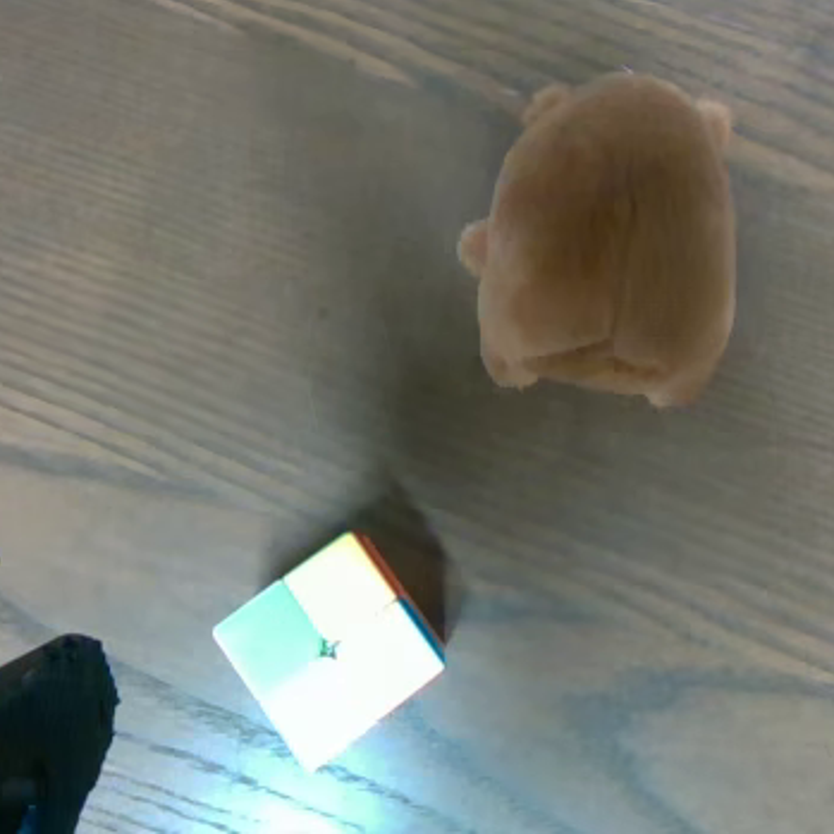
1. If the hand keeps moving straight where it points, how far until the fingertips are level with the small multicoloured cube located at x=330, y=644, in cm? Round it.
10 cm.
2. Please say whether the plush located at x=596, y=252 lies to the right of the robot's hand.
Yes.
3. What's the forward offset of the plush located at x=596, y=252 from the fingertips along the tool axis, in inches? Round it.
6 in.
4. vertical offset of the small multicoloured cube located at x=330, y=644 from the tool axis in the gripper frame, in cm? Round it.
9 cm down.
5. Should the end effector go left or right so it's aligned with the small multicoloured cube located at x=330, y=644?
Left.
